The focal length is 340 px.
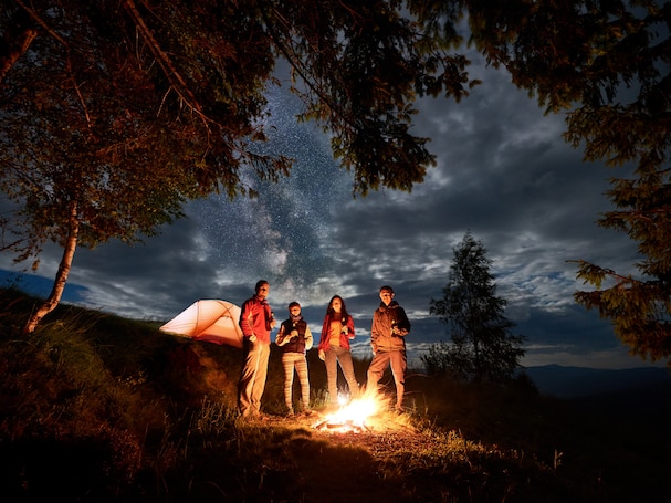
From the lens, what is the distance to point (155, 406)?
7.01 metres

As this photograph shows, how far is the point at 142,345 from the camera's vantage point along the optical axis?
10.5 meters

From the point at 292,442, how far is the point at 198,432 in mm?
1661

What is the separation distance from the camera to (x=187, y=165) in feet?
21.4

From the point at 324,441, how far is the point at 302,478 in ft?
4.77

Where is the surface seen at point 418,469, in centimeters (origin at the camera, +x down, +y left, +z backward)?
(294, -112, -464)

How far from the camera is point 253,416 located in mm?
6997

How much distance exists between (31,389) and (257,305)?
3.75 metres

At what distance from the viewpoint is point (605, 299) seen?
6151 millimetres

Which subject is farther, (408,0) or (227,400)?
(227,400)

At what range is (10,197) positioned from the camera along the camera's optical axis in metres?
5.60

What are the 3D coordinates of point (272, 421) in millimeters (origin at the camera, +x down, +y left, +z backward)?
(3382, 1250, -6842)

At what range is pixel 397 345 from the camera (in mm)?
7852

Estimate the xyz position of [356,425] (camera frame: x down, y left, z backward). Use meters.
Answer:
(3.28, -0.40, -6.50)

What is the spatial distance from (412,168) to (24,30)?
235 inches

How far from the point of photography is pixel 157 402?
281 inches

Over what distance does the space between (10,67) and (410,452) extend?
8.23 metres

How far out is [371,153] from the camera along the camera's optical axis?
543cm

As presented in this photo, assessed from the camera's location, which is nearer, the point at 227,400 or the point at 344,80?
the point at 344,80

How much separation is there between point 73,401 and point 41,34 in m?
5.67

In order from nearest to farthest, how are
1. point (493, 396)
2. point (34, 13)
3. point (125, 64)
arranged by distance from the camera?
1. point (34, 13)
2. point (125, 64)
3. point (493, 396)

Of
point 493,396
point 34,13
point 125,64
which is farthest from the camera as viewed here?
point 493,396
